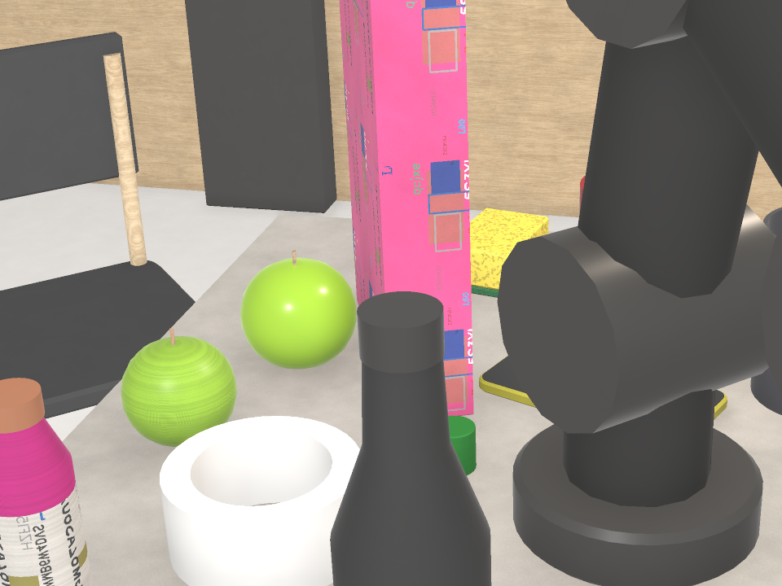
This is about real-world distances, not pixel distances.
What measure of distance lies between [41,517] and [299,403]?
269 millimetres

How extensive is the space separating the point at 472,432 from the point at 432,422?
12.56 inches

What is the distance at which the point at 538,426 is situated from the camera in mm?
847

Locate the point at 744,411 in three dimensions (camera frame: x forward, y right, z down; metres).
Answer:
(0.852, 0.221, 0.074)

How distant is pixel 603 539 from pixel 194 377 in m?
0.268

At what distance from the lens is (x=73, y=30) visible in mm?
3864

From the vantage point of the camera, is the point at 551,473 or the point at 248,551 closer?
the point at 248,551

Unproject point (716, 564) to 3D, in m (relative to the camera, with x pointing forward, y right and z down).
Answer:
(0.690, 0.165, 0.138)

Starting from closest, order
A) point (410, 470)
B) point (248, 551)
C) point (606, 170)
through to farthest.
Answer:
point (410, 470) < point (606, 170) < point (248, 551)

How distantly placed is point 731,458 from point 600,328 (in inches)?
6.06

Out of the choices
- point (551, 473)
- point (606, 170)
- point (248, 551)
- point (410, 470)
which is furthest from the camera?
point (551, 473)

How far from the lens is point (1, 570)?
654 millimetres

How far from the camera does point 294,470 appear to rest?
76.9 cm

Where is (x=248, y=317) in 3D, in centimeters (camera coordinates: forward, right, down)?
(90.3, -9.4, 1.6)

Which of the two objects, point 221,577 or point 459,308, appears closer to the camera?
point 221,577

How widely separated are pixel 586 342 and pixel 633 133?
0.343 ft

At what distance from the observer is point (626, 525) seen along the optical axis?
26.98 inches

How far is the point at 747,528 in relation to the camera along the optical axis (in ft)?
2.292

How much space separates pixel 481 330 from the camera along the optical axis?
3.192ft

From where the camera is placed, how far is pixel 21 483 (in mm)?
633

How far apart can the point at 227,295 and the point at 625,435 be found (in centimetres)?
44.3

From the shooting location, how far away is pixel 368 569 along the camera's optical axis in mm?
485
